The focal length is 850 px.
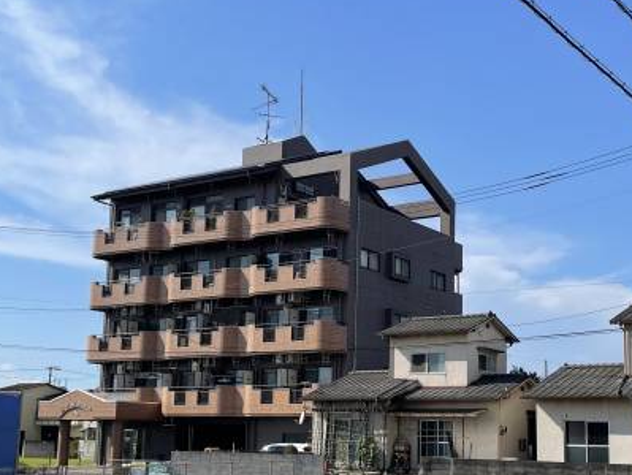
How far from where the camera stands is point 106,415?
44485 mm

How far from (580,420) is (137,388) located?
87.8 ft

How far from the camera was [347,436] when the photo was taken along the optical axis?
121ft

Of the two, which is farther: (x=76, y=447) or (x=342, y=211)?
(x=76, y=447)

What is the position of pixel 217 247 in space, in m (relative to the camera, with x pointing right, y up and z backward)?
(-5.49, -0.64, -48.48)

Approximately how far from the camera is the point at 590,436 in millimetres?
30820

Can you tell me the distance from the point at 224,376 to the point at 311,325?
22.4 feet

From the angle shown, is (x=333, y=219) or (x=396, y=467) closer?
(x=396, y=467)

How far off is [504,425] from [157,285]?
2302cm

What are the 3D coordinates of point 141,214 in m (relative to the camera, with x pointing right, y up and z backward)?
(-10.46, 1.30, -52.43)

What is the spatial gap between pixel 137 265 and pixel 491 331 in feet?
76.1

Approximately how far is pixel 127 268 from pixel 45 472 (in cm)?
3254

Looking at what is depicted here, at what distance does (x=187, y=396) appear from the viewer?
149ft

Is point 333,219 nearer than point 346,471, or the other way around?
point 346,471

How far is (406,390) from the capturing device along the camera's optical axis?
35.8 meters

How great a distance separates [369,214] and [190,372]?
13302mm

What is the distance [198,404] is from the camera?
44979 mm

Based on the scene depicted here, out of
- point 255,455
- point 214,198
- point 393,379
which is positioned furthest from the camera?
point 214,198

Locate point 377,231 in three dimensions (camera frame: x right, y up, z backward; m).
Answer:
(3.37, 0.26, -46.14)

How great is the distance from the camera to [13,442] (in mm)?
19693

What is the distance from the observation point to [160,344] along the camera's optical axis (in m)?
48.4

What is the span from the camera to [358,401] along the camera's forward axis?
36229 millimetres

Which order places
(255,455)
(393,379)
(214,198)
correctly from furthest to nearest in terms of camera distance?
(214,198) > (393,379) > (255,455)
